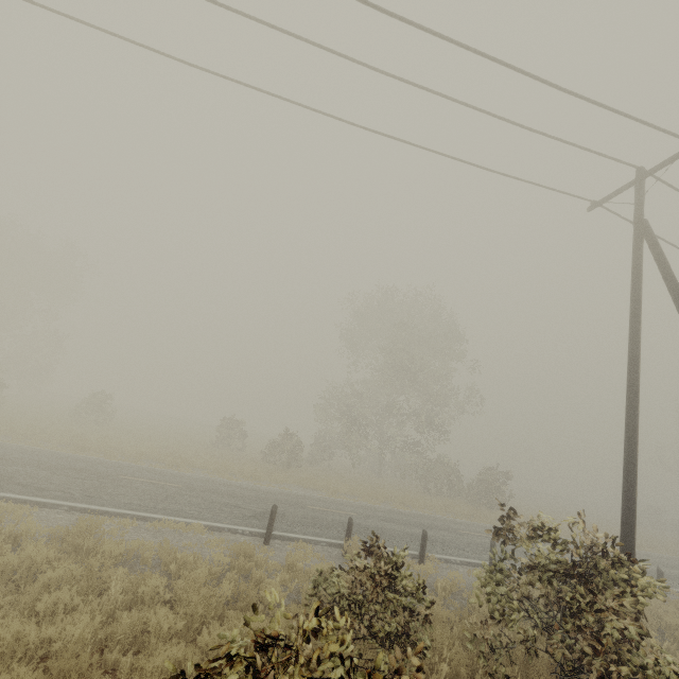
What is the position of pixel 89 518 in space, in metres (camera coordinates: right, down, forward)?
(-5.55, 3.97, 7.54)

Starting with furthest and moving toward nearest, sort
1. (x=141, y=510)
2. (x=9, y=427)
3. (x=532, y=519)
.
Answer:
(x=9, y=427)
(x=141, y=510)
(x=532, y=519)

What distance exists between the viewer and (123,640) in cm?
505

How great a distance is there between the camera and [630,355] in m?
8.48

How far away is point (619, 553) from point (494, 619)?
227 cm

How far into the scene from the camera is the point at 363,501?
2003cm

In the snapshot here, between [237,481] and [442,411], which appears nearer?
[237,481]

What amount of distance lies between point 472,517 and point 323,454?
12.8 metres

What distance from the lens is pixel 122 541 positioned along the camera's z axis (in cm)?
736

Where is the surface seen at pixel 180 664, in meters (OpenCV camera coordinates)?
(-2.20, 4.52, 4.71)

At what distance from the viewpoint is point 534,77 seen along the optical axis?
23.0 ft

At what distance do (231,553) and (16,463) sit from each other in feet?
29.5

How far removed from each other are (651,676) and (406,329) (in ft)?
81.2

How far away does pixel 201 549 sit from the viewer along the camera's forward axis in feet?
28.5

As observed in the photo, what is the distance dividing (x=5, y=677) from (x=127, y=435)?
2518 centimetres

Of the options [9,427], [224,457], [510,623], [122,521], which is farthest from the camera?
[224,457]

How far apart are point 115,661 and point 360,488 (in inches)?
774

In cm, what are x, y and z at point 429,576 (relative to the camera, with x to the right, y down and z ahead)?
(269, 710, 1017)

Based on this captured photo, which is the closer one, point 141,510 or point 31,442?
point 141,510

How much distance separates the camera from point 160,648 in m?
4.43

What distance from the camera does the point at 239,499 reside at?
13312 mm

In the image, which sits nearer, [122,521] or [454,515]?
[122,521]
